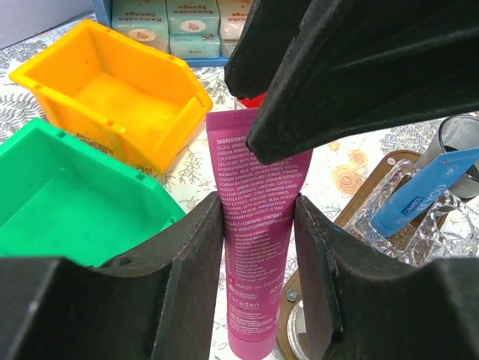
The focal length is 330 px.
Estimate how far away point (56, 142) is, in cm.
31.3
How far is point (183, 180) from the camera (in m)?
0.392
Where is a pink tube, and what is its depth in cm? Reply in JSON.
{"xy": [258, 193], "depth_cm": 12.9}
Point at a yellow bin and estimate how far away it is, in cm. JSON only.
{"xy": [105, 87], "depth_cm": 44.2}
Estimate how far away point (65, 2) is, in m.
0.503
